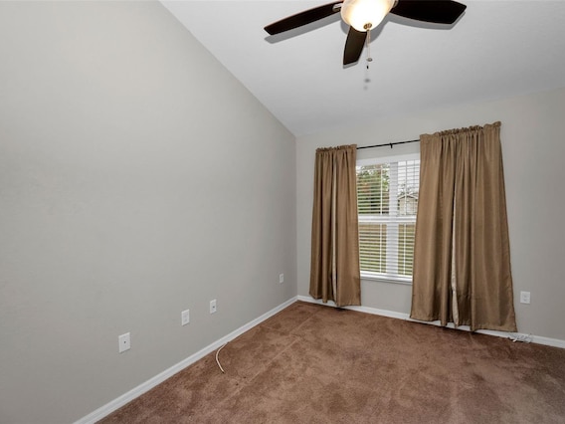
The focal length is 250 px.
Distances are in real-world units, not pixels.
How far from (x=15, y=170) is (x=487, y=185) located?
11.7 feet

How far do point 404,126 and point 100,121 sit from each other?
2.93 meters

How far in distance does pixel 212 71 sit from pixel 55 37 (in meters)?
1.18

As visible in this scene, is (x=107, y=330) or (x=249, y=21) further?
(x=249, y=21)

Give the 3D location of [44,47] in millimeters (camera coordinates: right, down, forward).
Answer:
(-1277, -886, 1398)

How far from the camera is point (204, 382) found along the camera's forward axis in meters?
1.91

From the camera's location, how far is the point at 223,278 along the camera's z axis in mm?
2497

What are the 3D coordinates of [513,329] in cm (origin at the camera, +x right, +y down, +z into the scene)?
(224, 114, 234)

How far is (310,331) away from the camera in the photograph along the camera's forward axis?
2.68m

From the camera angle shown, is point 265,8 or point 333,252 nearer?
point 265,8

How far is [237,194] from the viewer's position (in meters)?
2.65

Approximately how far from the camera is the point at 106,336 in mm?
1659

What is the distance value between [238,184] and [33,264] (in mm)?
1646

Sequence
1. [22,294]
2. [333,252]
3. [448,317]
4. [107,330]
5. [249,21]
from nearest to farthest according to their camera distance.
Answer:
[22,294]
[107,330]
[249,21]
[448,317]
[333,252]

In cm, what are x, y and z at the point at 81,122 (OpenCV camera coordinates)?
(-120, -53, 154)

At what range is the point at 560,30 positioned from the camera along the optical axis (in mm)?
1691

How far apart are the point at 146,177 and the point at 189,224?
507 millimetres

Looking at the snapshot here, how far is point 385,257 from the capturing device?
123 inches

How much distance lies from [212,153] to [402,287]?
103 inches

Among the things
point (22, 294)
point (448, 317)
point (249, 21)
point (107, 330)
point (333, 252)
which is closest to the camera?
point (22, 294)

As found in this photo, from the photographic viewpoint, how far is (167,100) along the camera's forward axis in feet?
6.58

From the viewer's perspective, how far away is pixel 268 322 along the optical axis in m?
2.93

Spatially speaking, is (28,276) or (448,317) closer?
(28,276)
